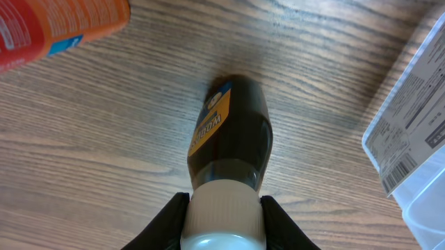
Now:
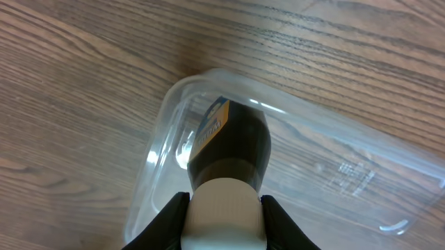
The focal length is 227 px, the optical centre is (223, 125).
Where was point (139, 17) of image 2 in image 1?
out of view
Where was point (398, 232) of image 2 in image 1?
out of view
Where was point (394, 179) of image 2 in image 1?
out of view
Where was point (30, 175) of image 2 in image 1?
[174, 177]
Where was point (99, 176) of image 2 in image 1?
hidden
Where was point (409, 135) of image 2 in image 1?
out of view
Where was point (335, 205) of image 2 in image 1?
out of view
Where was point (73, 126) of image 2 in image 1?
hidden
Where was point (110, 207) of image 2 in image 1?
hidden
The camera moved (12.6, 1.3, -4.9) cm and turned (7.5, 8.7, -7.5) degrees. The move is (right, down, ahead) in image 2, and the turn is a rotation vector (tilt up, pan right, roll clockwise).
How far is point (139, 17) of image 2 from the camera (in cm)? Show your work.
In image 1: out of view, so can't triangulate
Estimated depth ≈ 18.3 cm
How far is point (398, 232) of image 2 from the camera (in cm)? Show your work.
In image 1: out of view, so can't triangulate
Estimated depth ≈ 27.7 cm
